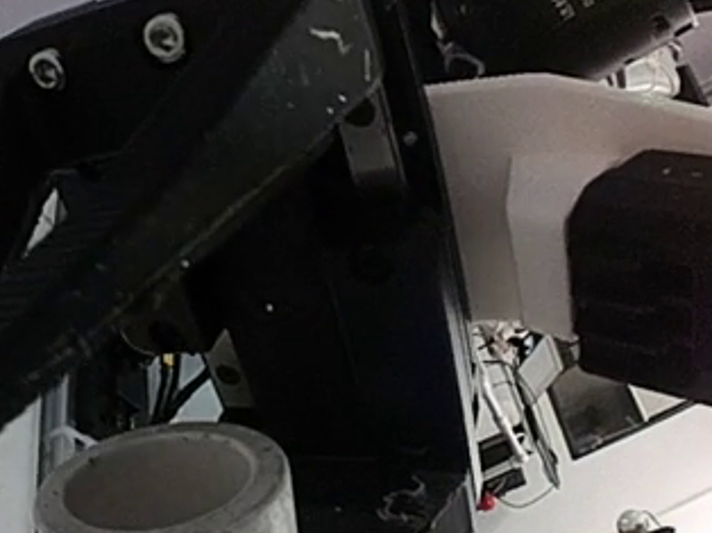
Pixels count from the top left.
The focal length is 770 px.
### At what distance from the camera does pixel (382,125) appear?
~128 millimeters

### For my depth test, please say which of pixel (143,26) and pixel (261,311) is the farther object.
pixel (261,311)

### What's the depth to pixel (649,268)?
~120 millimeters

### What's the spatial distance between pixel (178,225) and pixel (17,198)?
~36 millimeters

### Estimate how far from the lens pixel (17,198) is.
~105 millimeters

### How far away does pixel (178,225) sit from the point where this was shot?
~85 millimeters

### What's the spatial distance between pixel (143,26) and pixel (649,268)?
~87 millimeters

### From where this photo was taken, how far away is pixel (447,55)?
~186 millimeters

